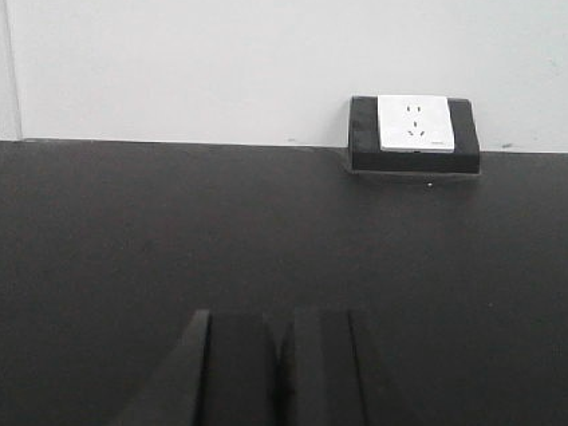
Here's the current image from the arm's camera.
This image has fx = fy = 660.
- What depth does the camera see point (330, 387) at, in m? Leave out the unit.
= 0.095
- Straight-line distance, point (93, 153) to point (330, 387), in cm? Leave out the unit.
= 73.0
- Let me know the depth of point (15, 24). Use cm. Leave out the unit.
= 77.0
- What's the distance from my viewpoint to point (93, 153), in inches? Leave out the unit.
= 30.7
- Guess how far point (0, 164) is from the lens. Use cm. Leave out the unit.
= 74.0
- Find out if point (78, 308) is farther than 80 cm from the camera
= Nope
